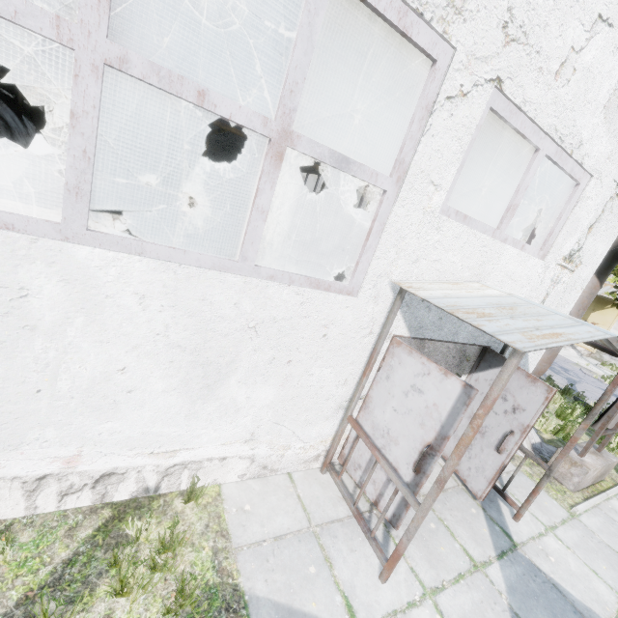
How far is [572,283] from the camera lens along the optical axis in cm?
564

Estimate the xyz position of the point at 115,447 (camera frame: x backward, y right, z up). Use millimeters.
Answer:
(-3023, -1894, -1356)

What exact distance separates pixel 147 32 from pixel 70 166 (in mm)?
12228

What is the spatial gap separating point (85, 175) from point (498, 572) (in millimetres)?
6150

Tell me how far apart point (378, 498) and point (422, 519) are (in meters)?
1.18

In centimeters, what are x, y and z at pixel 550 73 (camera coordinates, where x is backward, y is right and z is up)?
(-342, 268, 260)

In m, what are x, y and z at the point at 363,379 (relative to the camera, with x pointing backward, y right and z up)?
(-4.04, 0.71, -0.92)

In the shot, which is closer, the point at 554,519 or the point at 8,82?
the point at 554,519

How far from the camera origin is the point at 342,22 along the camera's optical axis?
6.18 m

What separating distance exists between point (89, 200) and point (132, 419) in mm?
2006

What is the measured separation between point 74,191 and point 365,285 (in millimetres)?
2714

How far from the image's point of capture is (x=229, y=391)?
3.34 metres

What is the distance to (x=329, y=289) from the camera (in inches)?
133

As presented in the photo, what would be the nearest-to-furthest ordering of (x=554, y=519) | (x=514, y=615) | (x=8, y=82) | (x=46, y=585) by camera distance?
(x=46, y=585) < (x=514, y=615) < (x=554, y=519) < (x=8, y=82)

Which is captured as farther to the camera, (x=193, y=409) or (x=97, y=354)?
(x=193, y=409)

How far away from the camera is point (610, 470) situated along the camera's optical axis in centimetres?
693

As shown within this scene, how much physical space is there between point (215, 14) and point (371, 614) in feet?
38.1

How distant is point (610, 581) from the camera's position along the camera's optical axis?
14.5 ft

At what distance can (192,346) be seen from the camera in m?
2.93

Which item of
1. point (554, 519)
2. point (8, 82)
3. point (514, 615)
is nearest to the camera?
point (514, 615)

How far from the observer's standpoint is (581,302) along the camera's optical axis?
24.0ft

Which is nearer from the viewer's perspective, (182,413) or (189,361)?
(189,361)

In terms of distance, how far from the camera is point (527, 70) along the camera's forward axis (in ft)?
10.7
